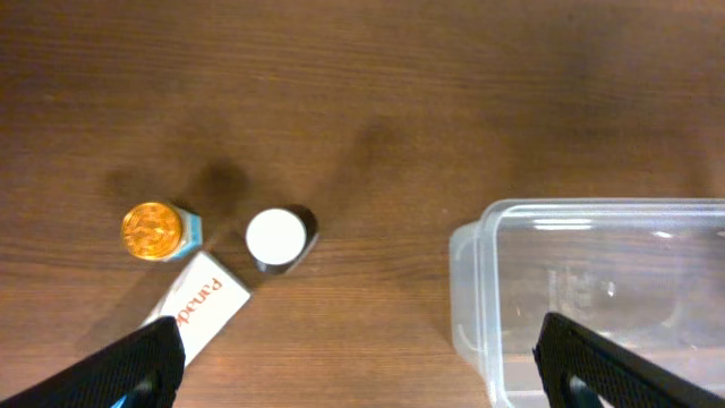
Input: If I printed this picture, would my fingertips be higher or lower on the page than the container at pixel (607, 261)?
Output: lower
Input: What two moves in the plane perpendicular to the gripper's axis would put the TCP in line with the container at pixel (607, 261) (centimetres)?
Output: 22.4 to the right, 12.2 down
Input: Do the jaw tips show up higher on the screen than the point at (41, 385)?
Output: yes
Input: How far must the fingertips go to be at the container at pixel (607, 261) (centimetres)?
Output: 32.9
